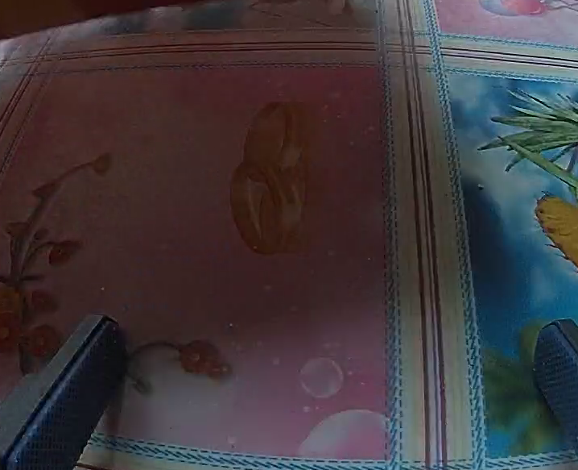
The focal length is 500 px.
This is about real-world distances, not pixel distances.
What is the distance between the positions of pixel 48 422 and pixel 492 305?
10.4cm

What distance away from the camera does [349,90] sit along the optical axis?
157 mm

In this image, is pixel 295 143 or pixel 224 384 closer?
pixel 224 384

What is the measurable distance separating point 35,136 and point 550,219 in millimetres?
171

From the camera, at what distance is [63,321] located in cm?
12.3

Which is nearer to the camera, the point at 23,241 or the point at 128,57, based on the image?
the point at 23,241

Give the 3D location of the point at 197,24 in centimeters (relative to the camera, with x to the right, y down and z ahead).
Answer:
(-3.7, -8.2, 18.1)

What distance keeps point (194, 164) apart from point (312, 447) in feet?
0.285

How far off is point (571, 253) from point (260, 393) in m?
0.091

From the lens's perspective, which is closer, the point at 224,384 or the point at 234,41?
the point at 224,384

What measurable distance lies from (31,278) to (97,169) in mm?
40

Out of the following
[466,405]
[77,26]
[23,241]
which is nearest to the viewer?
[466,405]

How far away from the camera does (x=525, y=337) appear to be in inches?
4.42

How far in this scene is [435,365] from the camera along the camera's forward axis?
4.36 inches

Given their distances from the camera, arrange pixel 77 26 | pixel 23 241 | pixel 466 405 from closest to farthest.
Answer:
pixel 466 405 → pixel 23 241 → pixel 77 26

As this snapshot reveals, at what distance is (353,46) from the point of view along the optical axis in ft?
0.549

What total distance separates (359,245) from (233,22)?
10.7 centimetres

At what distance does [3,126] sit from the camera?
16.2cm

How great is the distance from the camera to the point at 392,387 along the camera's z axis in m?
0.109

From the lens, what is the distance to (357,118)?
150mm

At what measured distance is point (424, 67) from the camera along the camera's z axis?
0.160 m

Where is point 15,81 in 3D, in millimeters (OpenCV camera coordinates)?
(-114, -60, 176)

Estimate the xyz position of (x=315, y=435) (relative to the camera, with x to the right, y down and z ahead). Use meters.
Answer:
(0.005, 0.045, 0.105)
